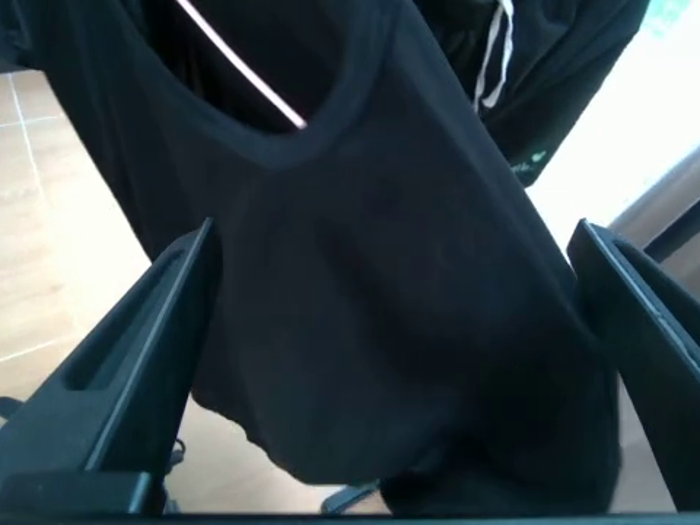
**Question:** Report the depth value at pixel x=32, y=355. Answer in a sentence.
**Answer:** The estimated depth of pixel x=32, y=355 from the camera is 115 cm.

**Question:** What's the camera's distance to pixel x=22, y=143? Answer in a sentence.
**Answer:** In camera coordinates, pixel x=22, y=143 has a depth of 151 cm.

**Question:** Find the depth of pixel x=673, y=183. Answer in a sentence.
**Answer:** Seen from the camera, pixel x=673, y=183 lies at a depth of 53 cm.

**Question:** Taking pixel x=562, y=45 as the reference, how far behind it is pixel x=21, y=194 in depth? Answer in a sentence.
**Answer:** The depth gap between pixel x=562, y=45 and the farther pixel x=21, y=194 is 88 cm.

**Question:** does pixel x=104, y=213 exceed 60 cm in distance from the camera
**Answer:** Yes

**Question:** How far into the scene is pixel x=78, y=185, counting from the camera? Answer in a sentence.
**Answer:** Measured from the camera, pixel x=78, y=185 is 145 cm away.

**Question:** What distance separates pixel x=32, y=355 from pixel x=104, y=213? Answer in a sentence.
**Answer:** Pixel x=104, y=213 lies at a distance from pixel x=32, y=355 of about 46 cm.

